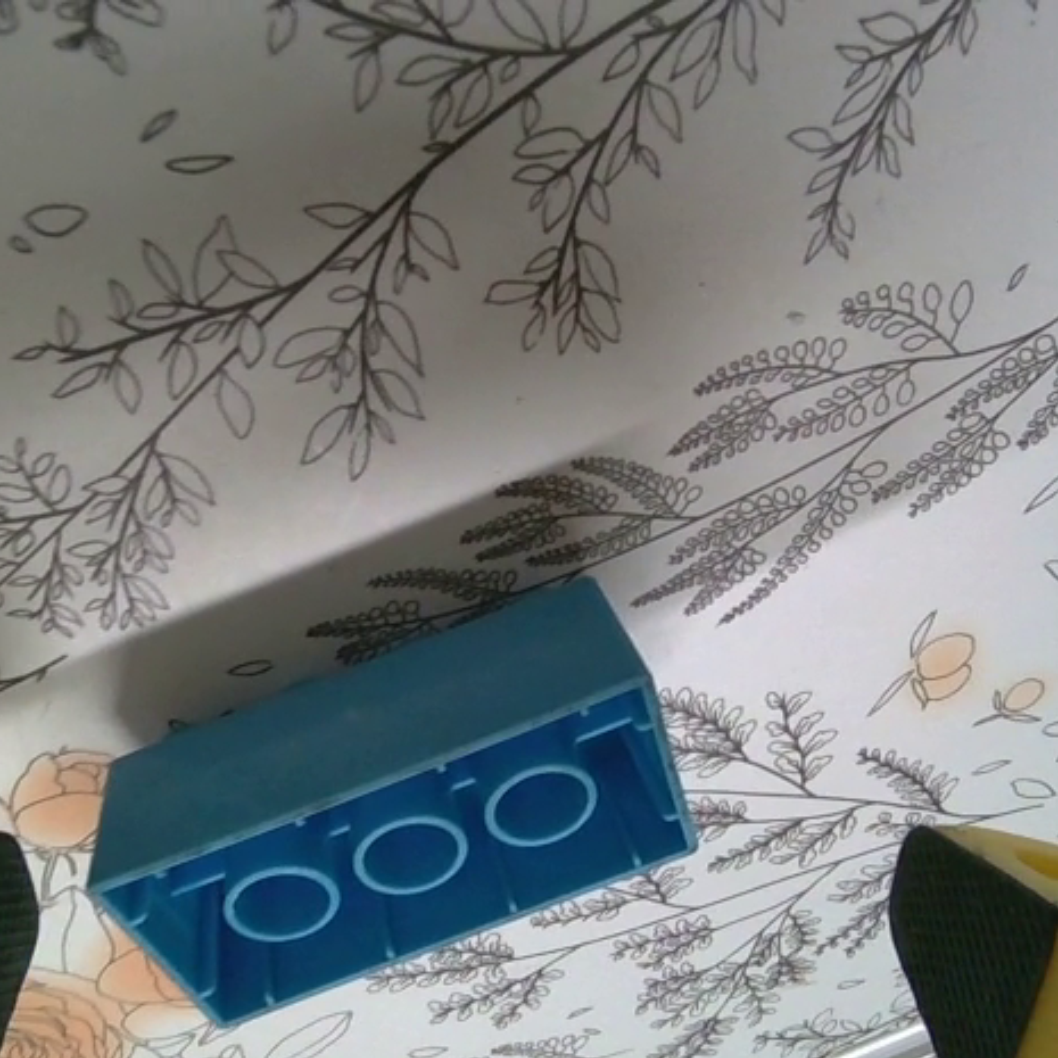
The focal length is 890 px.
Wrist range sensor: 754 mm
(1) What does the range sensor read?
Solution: The wrist range sensor reads 754 mm.
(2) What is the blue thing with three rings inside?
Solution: A toy building brick
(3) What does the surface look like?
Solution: It is a white surface printed with dark leafy branches and some peach-coloured flowers.
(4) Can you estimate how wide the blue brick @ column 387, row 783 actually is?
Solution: 3.6 cm.
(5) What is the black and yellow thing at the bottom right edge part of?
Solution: Gripper
